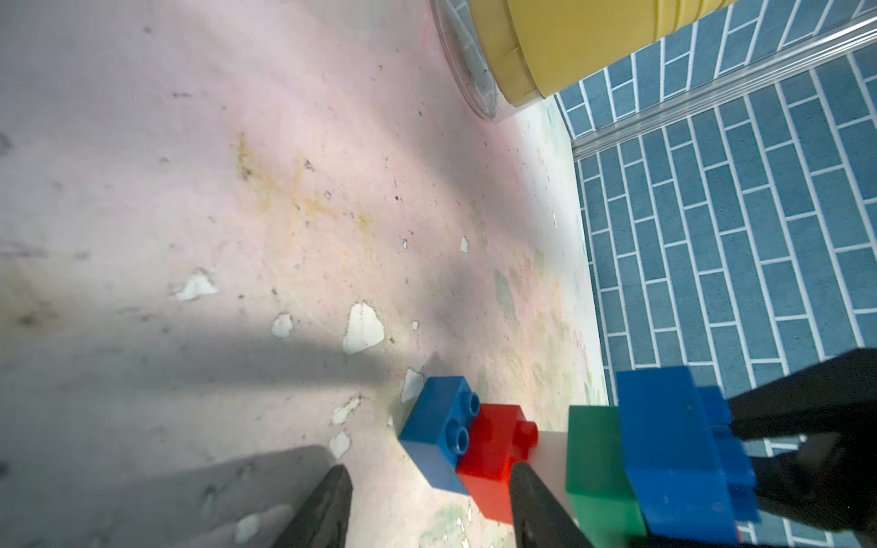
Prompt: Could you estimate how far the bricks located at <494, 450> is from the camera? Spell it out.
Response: Eleven centimetres

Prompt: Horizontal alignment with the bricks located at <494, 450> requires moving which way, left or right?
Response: Right

